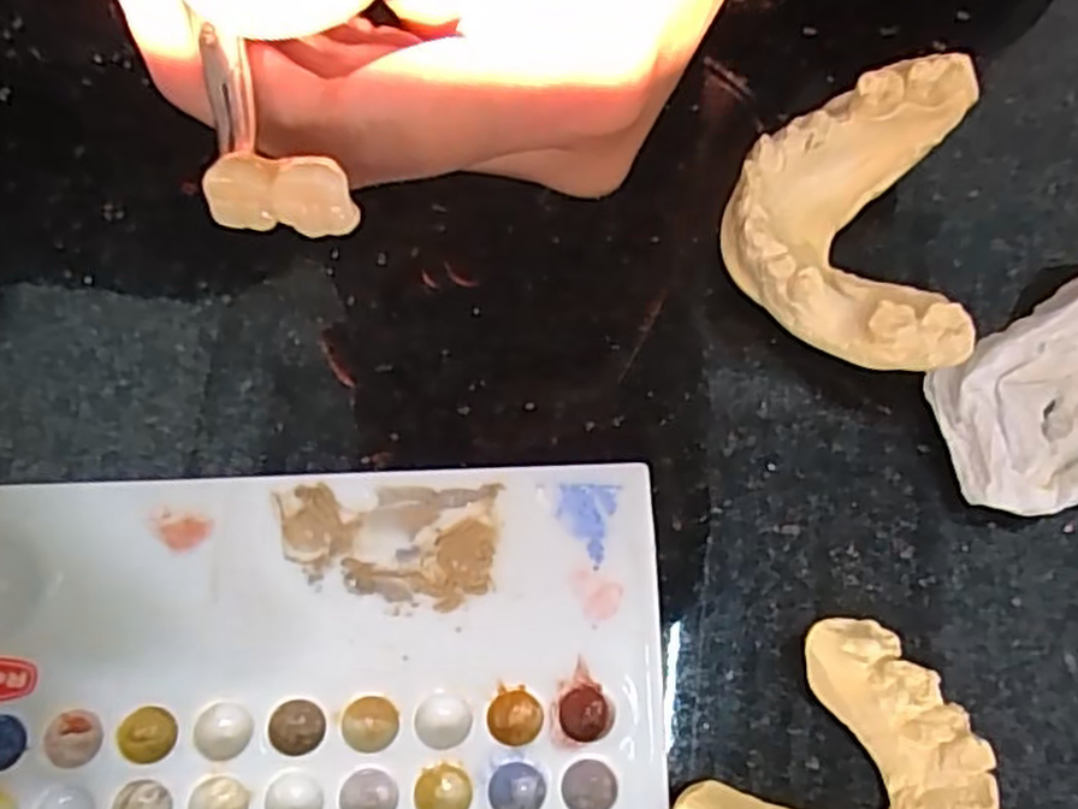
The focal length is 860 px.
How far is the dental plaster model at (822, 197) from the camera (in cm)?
19.3
